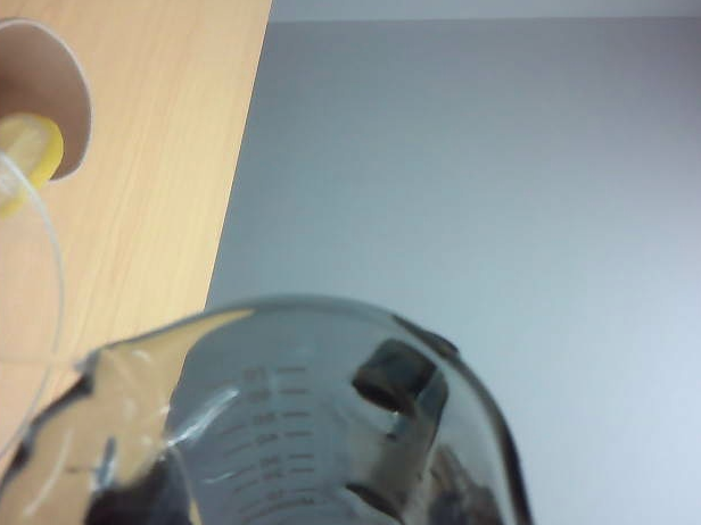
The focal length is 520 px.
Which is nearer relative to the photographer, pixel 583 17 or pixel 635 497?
pixel 635 497

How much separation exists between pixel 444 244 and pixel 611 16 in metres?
1.209

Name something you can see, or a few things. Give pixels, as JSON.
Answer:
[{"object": "cup", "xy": [295, 444]}]

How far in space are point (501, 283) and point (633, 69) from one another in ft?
3.195

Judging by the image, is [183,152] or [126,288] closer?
[126,288]

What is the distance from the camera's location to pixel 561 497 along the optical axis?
135.2 centimetres

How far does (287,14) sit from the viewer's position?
231.8cm

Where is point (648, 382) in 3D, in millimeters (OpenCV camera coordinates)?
(814, 328, 1415)

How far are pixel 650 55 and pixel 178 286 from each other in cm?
199.3

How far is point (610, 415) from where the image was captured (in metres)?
1.402

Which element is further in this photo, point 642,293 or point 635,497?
point 642,293

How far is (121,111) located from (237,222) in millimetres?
1498

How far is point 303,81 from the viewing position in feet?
7.185

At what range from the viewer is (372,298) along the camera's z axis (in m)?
1.718

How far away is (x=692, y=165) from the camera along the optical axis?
165.9 cm

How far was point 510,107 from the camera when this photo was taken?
191.2 cm

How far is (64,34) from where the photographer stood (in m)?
0.385

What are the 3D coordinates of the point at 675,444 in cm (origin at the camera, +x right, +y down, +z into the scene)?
(84.4, 47.5, 134.1)
